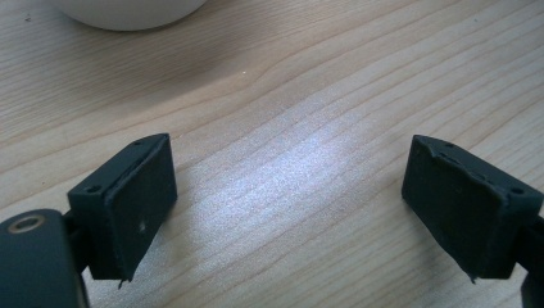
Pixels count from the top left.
How far is the spot at pixel (x=236, y=69) from where the picture was taken? Answer: 12.6 cm.
What depth does the camera see the spot at pixel (x=113, y=21) at? Answer: 12.2 cm.
how about the spot at pixel (x=4, y=122), is it farther than 5 cm from the camera
(Y/N) Answer: Y.
Measure how far the spot at pixel (x=481, y=59) and the spot at pixel (x=4, y=122) are from each other. Answer: 21.2 cm.
Give the depth of the spot at pixel (x=417, y=18) relative to the camera. Answer: 14.2 cm.
